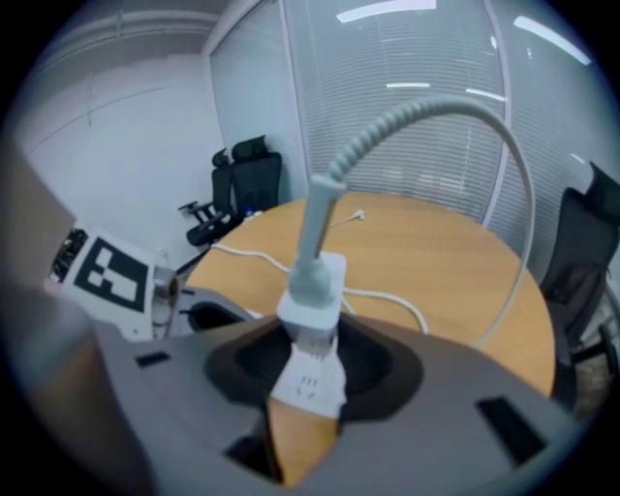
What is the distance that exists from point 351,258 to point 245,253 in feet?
0.913

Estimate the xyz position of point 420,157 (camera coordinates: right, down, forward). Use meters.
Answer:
(0.496, -0.403, 0.525)

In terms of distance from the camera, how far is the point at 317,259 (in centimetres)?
6.9

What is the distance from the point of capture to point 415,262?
290mm

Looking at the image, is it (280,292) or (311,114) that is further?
(311,114)

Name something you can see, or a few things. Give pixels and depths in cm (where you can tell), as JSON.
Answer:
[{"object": "strip", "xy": [310, 382]}, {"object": "white charger", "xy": [316, 285], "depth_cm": 7.6}]

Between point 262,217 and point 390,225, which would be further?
point 262,217

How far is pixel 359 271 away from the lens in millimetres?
290

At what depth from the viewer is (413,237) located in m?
0.365

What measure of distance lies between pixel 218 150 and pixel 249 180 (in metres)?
0.859

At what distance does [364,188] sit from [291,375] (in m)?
0.867

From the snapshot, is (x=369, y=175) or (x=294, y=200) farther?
(x=294, y=200)

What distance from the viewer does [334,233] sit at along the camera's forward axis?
0.423 m

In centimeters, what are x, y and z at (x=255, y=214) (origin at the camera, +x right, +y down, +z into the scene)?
(-46.7, -23.9, 110.5)

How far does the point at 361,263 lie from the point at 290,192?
1.010 metres

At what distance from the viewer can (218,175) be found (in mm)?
1316

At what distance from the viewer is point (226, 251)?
1.330 ft

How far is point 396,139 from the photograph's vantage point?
0.547 meters
